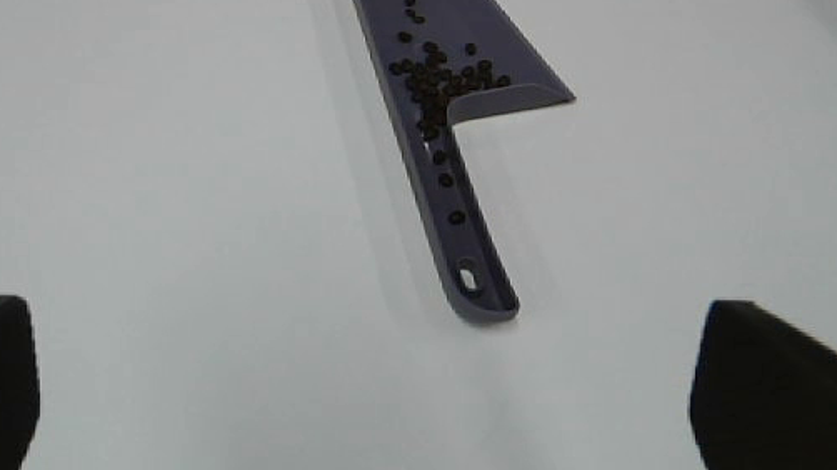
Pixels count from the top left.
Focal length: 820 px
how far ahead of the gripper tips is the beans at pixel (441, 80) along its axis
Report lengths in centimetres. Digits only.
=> 37.5
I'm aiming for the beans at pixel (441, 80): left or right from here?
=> right
